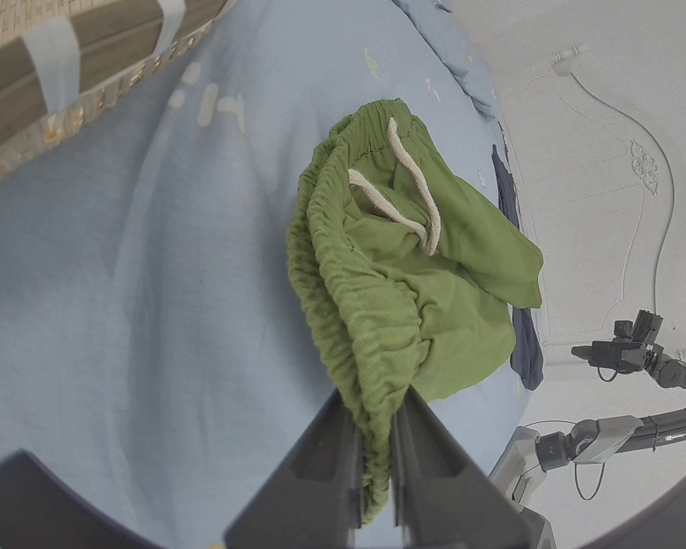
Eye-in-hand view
Tell me if the point at [566, 58] is nearer to the camera than 300 millimeters. Answer: No.
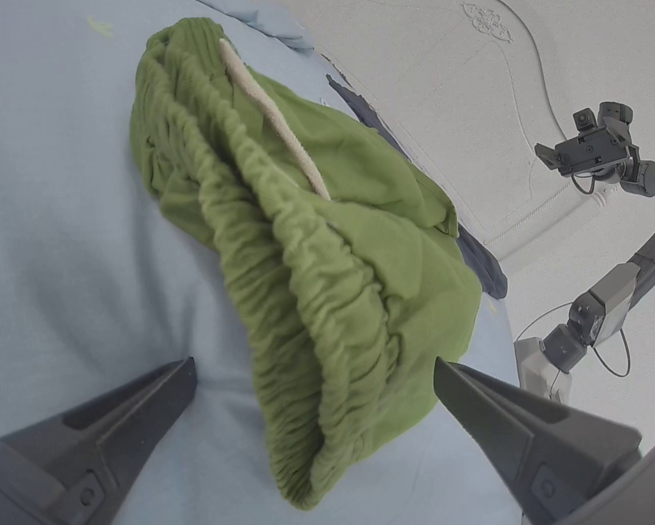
Tell me if the point at [139, 357] is nearer to the camera than 32 millimeters. Answer: No.
